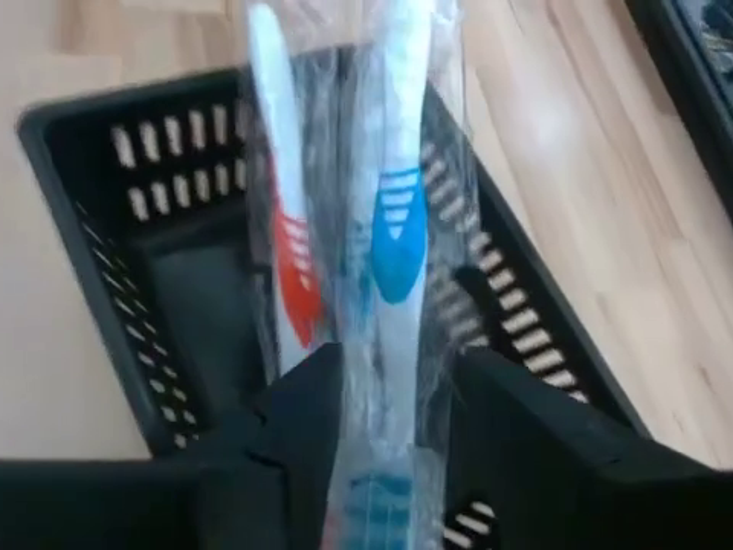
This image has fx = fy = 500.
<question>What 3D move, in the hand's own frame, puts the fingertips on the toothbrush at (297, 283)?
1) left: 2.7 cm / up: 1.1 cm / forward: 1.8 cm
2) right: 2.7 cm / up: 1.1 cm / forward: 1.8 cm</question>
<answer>1</answer>
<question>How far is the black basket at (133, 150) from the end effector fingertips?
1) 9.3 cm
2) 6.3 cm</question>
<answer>1</answer>
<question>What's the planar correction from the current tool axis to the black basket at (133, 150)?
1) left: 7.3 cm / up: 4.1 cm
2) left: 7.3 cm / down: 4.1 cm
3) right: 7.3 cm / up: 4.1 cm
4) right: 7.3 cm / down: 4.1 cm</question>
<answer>1</answer>
